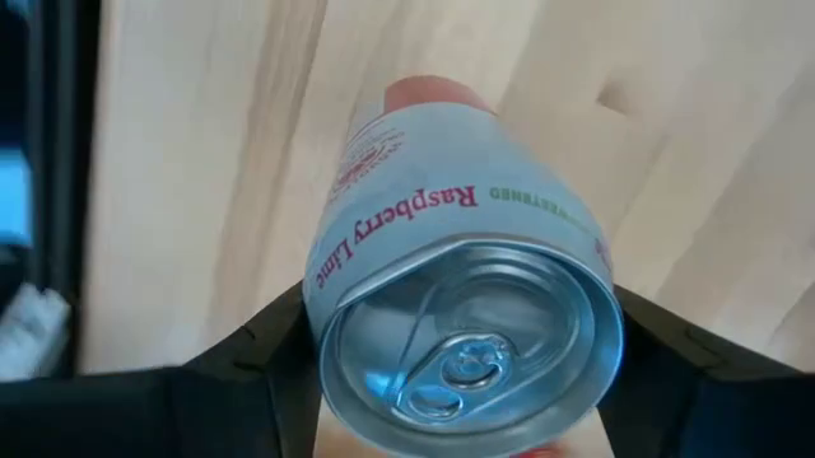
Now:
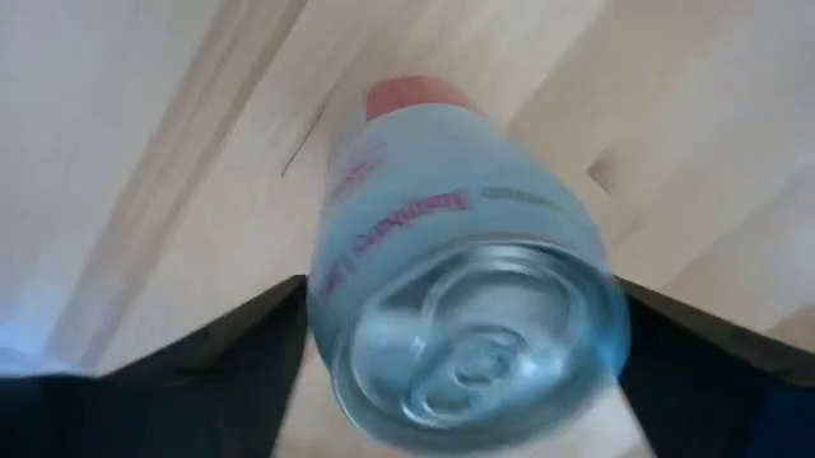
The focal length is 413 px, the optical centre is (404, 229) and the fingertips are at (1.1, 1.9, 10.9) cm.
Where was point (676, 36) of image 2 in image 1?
out of view
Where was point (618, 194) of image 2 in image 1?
[634, 114]
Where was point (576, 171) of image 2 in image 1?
[584, 103]
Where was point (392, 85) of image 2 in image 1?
[406, 83]
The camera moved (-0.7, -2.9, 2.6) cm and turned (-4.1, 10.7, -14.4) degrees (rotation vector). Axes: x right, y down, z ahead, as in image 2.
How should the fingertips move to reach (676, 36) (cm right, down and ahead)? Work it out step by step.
Match in image 1: out of view, so can't triangulate
Depth ~ 15.8 cm
Right of the camera = (x - centre x) * depth / focal length = (676 - 404) * 15.8 / 413 = 10.4 cm
Down from the camera = (y - centre y) * depth / focal length = (36 - 229) * 15.8 / 413 = -7.4 cm
Offset = (right, down, depth) - fingertips = (10.4, -7.4, 15.8) - (1.1, 1.9, 10.9) = (9.3, -9.3, 4.9) cm
If I closed now, would that point be between the fingertips? no
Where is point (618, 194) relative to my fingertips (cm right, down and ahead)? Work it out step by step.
Match in image 1: (634, 114)
Lens distortion: small
Without the rotation = (634, 114) rotated by (4.1, -10.7, 14.4) degrees = (568, 141)
Shift in y = 141 - 194 = -53 px
Pixels from centre = 141 - 229 = -88 px
Depth = (focal length * move down - pixels from centre * move ahead) / shift = (413 * (-2.9) - (-88) * 2.6) / (-53) = (-1197.7 - (-228.8)) / (-53) = -968.9 / (-53) = 18.3 cm
Right of the camera = (x - centre x) * depth / focal length = (618 - 404) * 18.3 / 413 = 9.5 cm
Down from the camera = (y - centre y) * depth / focal length = (194 - 229) * 18.3 / 413 = -1.6 cm
Offset = (right, down, depth) - fingertips = (9.5, -1.6, 18.3) - (1.1, 1.9, 10.9) = (8.4, -3.5, 7.4) cm
If I closed now, would that point be between the fingertips? no
